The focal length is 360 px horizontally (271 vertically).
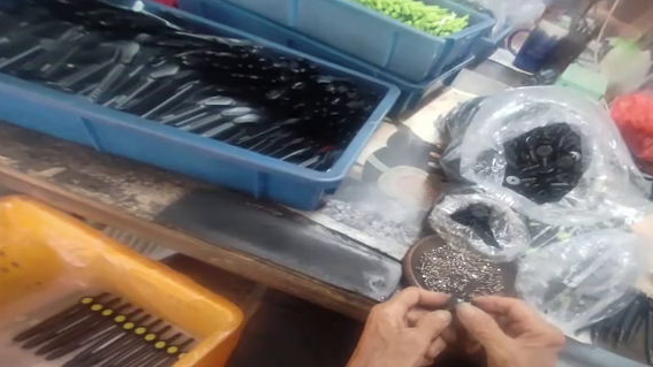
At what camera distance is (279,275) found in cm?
31.6

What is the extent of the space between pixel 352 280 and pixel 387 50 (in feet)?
1.373

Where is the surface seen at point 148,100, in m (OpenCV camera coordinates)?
(-0.153, -0.091, 0.391)

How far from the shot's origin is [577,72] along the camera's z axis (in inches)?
27.85

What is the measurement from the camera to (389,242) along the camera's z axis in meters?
0.363

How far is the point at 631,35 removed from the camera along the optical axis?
167.4 cm

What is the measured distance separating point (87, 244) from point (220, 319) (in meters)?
0.201

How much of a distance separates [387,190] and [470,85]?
533 millimetres

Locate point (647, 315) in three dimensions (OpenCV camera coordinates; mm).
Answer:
(361, 192, 322)

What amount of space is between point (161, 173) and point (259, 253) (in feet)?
0.509

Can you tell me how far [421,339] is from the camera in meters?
0.219

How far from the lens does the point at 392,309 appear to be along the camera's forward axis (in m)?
0.248

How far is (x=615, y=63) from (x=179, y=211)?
1.223 meters

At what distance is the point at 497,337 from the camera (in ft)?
0.723

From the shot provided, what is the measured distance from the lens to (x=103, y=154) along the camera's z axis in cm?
40.6

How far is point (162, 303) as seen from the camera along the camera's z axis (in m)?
0.471

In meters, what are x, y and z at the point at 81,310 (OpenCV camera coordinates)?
(-0.384, 0.271, 0.607)
